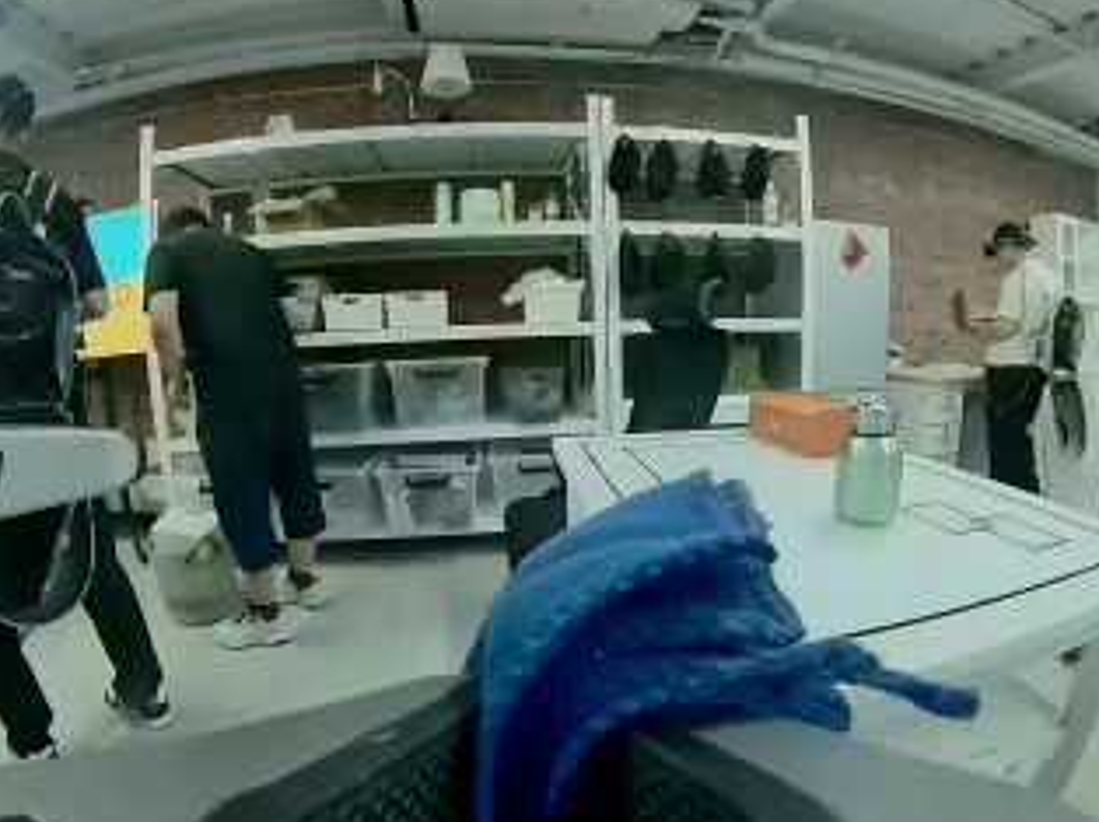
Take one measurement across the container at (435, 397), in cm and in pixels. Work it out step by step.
Actual size ≈ 37.3 cm
Opposite edges: (393, 391), (481, 391)
Size in the image = 481 - 393 = 88 px
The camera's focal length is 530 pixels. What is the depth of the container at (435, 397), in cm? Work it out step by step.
Distance from the camera = focal length * actual size / size in the image = 530 * 37.3 / 88 = 224.6 cm
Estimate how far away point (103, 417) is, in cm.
240.4
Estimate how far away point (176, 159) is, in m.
1.918
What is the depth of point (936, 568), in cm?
41.9
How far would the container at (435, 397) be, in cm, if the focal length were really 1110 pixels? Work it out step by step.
Distance from the camera = focal length * actual size / size in the image = 1110 * 37.3 / 88 = 470.5 cm
